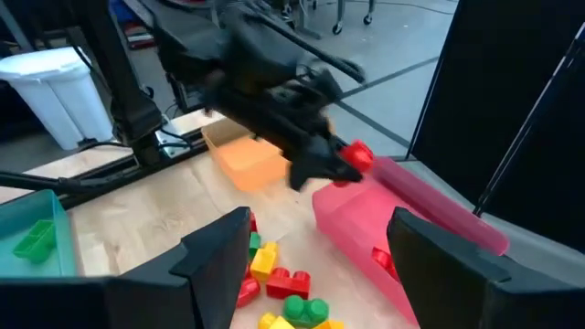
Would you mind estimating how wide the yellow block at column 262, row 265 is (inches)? About 1.4 inches
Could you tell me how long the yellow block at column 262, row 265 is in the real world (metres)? About 0.061 metres
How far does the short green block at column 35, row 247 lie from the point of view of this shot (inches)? About 18.8 inches
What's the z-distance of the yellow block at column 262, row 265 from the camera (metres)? About 0.448 metres
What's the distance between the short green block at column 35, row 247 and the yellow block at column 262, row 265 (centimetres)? About 37.7 centimetres
